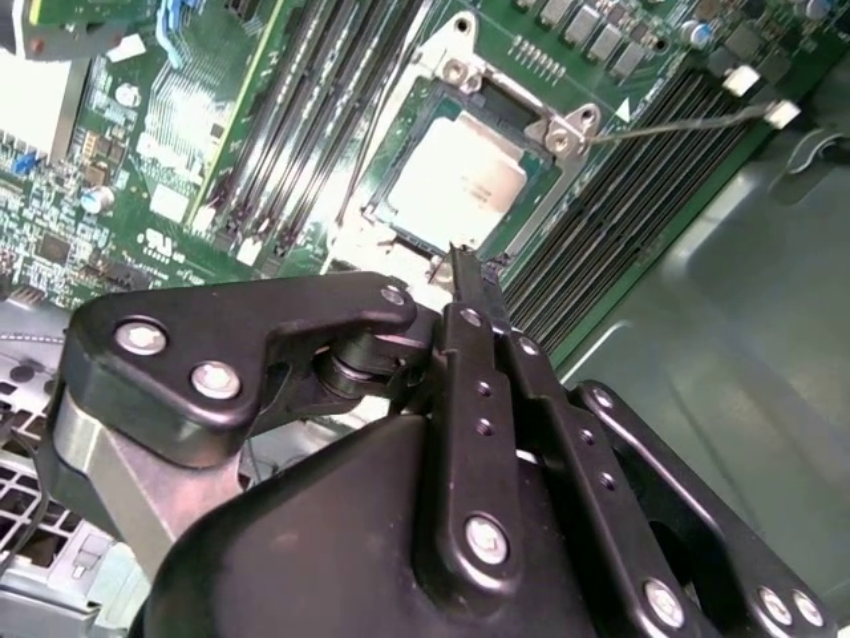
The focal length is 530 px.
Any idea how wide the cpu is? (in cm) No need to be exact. 4
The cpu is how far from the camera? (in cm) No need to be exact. 20
